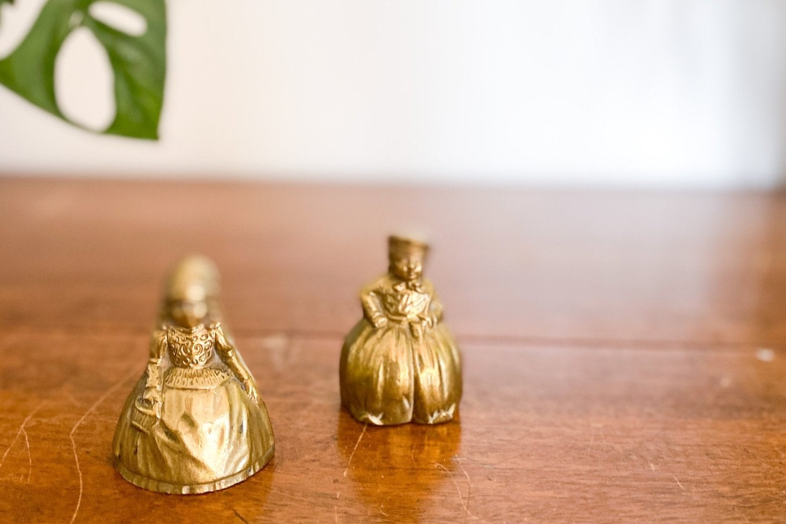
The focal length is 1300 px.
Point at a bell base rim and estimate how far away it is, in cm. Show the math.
Pixel: (197, 486)
Opposite edges: (125, 480), (264, 467)
Size in pixels = √((264 - 125)² + (480 - 467)²) = 140 px
Actual size ≈ 4.4 cm
Depth = focal length · actual size / size in pixels = 1300 · 4.4 / 140 = 40.9 cm
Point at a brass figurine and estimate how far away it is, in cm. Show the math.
Pixel: (193, 398)
Opposite edges: (189, 493), (196, 257)
Size in pixels = √((196 - 189)² + (493 - 257)²) = 236 px
Actual size ≈ 7.4 cm
Depth = focal length · actual size / size in pixels = 1300 · 7.4 / 236 = 40.8 cm
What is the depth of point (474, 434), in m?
0.440
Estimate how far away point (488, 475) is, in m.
0.417
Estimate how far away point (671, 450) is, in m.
0.432
